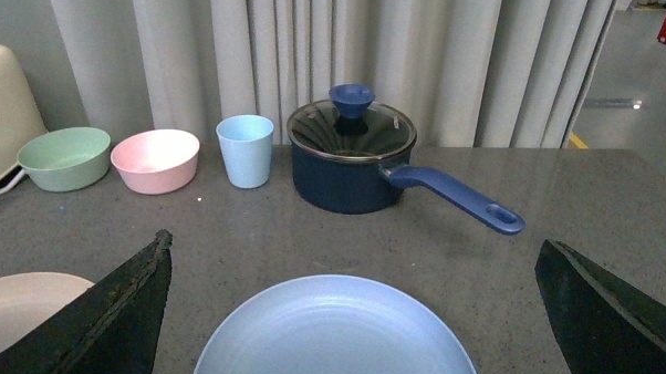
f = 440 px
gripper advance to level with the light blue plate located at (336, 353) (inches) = 6.5
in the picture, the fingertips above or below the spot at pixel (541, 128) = below
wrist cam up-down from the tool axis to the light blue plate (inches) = down: 10.5
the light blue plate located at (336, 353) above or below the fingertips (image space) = below
